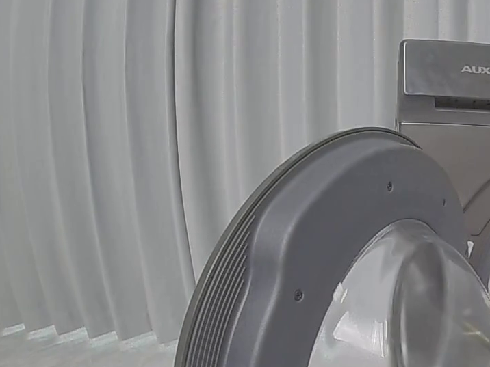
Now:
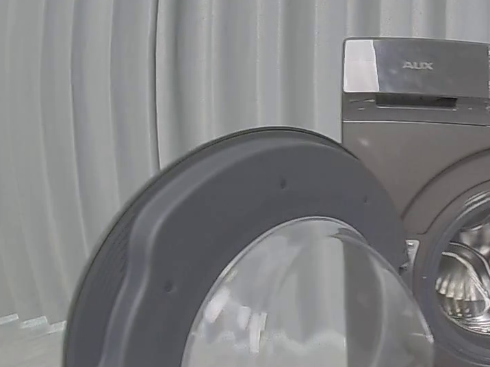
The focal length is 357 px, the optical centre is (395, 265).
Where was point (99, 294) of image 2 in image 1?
[217, 305]
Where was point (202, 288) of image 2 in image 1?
[326, 295]
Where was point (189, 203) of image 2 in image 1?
[318, 205]
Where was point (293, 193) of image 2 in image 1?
[396, 196]
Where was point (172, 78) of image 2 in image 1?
[192, 80]
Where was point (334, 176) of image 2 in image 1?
[424, 179]
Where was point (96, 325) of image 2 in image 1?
[214, 341]
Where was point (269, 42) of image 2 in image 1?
[294, 43]
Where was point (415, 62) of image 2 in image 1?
[473, 66]
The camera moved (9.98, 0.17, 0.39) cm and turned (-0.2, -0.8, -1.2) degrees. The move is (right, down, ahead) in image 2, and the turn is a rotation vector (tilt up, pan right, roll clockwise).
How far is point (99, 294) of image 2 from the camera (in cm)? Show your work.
Same point in image 1: (217, 305)
Lens distortion: too large to triangulate
Depth by eye: about 20.7 cm
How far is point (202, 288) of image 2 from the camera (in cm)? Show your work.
Same point in image 1: (326, 295)
Lens distortion: too large to triangulate
Depth by eye: about 25.2 cm
